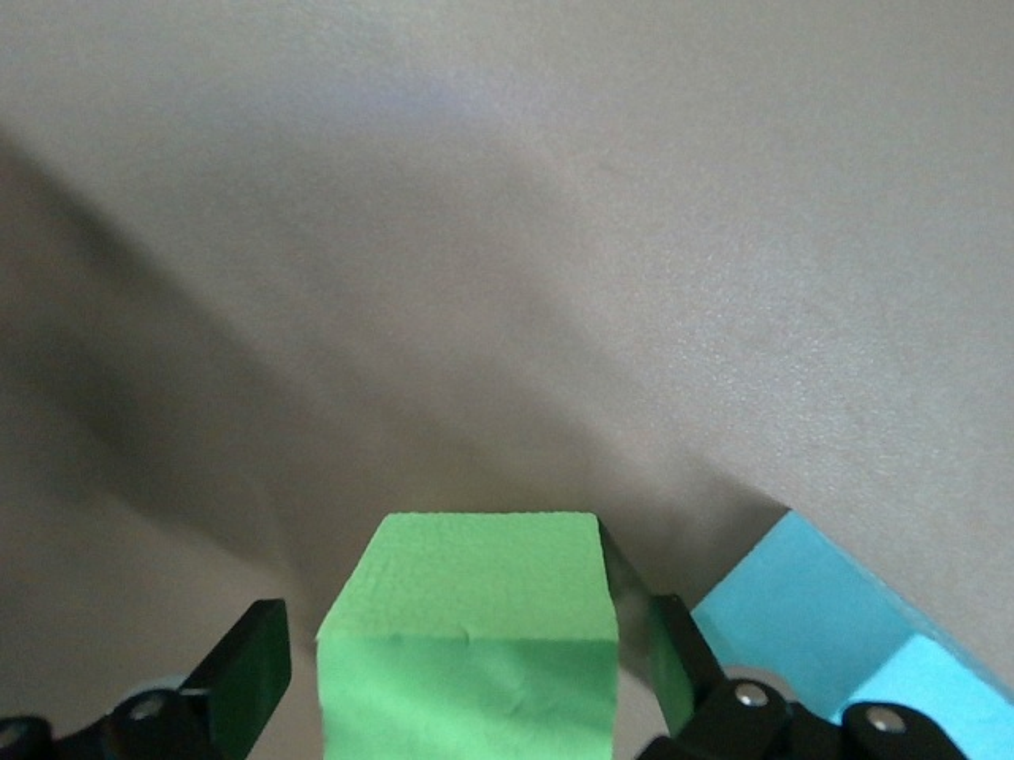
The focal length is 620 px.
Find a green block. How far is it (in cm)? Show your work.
Pixel: (466, 640)
Edge pixels: (317, 636), (617, 636)
Size in the image = 617 − 317 = 300 px
Real size ≈ 5.8 cm
Depth = focal length × real size / size in the image = 620 × 5.8 / 300 = 12.0 cm
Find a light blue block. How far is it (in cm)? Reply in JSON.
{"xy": [800, 613], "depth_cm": 13.9}
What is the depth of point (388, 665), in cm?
11.9
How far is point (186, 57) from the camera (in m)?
0.155
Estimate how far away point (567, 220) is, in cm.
15.9
